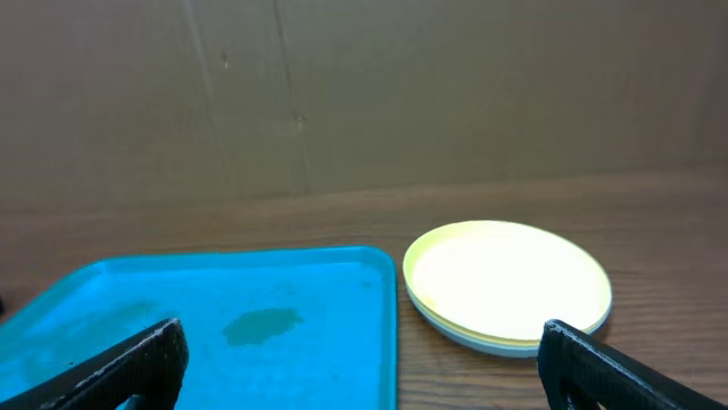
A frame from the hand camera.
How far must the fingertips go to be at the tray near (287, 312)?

about 0.301 m

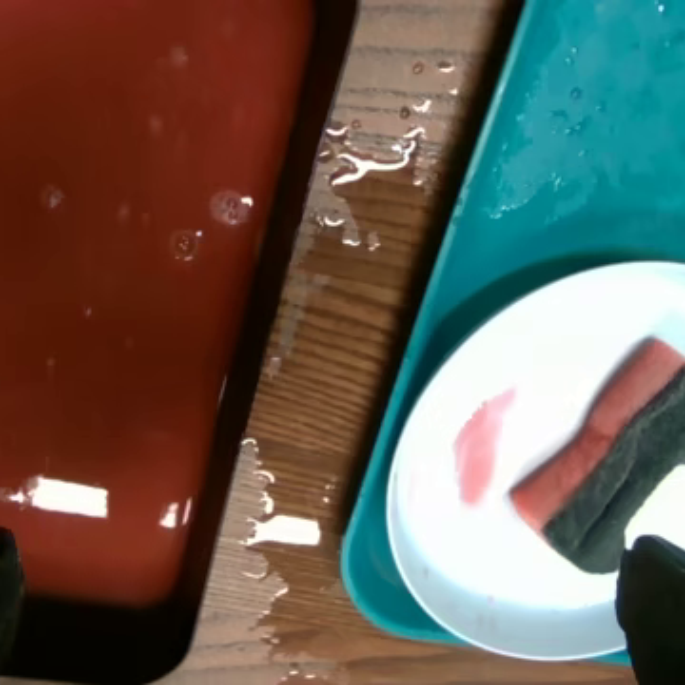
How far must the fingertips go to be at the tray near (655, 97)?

about 0.215 m

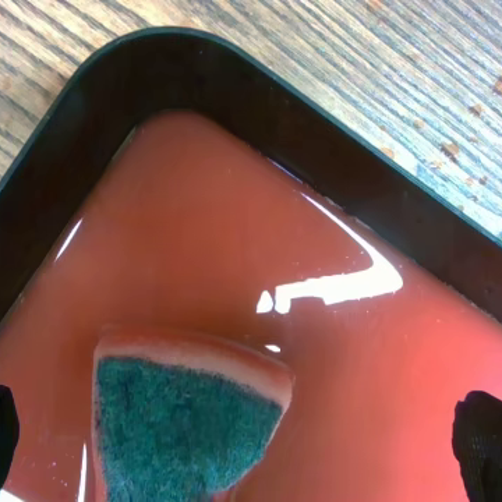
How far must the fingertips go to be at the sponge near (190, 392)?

about 0.016 m

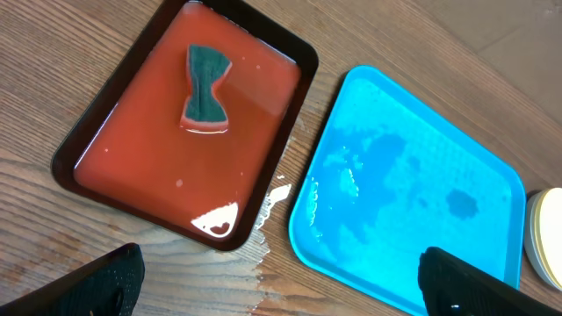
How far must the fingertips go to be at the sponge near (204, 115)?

about 0.235 m

